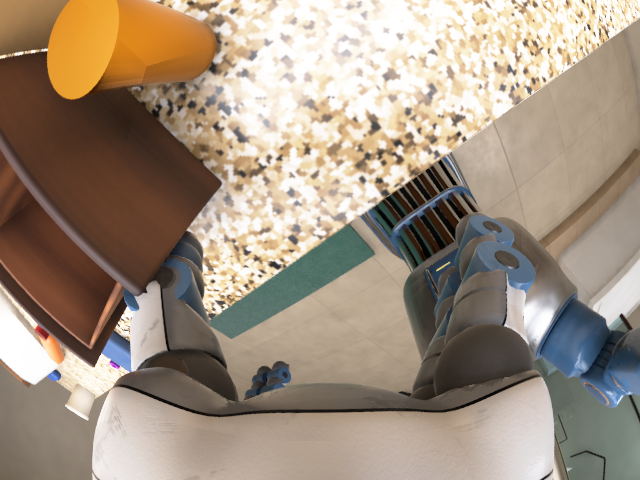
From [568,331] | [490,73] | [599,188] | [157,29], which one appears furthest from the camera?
[599,188]

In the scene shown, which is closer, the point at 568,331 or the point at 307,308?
the point at 568,331

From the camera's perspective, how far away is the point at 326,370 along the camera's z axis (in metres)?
2.071

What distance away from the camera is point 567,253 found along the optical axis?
4.017 feet

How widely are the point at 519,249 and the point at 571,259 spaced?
5.208 feet

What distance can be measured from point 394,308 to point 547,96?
1.585 metres

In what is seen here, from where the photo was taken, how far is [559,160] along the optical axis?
3.224 feet

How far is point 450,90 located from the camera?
4.29 inches

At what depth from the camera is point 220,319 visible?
1.618 meters

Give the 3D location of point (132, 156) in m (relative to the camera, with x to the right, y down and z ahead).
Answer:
(-0.082, -0.037, 0.087)

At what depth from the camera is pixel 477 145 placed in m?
0.992

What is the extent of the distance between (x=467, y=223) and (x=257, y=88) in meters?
0.116

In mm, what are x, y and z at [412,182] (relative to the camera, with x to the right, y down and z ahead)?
(307, -191, 800)

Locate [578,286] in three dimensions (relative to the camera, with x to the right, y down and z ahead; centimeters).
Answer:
(176.6, 31.8, 109.2)

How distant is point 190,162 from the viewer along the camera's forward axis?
0.122 meters

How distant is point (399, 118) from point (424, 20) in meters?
0.058

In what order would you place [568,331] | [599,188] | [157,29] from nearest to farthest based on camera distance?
[157,29]
[568,331]
[599,188]

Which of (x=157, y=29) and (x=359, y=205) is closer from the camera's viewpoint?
(x=157, y=29)

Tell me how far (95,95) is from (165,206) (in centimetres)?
7.6

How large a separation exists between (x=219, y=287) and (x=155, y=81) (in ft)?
0.498

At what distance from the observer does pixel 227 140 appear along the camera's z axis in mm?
126

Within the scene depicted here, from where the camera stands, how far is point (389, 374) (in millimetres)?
2167

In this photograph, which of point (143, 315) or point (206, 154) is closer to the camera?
point (143, 315)
